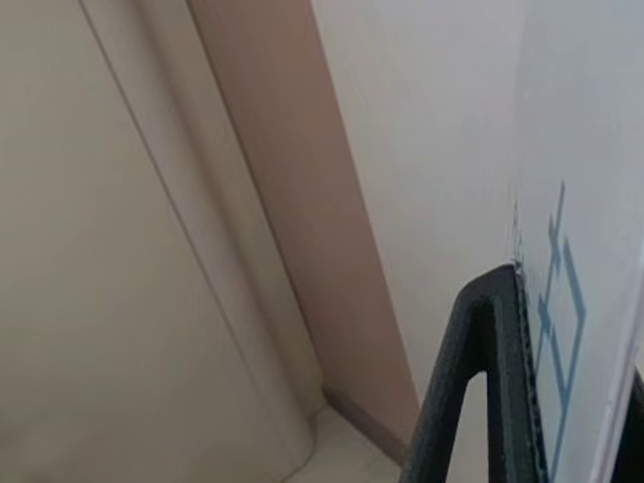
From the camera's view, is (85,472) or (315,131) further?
(85,472)

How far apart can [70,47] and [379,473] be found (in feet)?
2.072

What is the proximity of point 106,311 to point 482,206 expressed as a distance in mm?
503

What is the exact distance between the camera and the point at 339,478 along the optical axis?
115.7 centimetres

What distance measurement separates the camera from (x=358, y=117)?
2.045 feet

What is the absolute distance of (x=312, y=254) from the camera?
1.003 metres

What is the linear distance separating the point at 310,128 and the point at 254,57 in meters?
0.080

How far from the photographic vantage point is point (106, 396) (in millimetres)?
981

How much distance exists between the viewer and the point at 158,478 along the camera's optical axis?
3.494 ft

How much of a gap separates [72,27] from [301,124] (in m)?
0.211

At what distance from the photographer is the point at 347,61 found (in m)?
0.595

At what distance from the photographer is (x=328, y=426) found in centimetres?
121.6

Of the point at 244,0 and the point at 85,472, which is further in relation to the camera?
the point at 85,472

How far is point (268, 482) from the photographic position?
3.873ft

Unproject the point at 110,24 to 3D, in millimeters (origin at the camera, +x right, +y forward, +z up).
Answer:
(-184, 856, 190)

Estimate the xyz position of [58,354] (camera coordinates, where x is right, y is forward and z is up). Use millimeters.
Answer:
(-261, 931, -116)
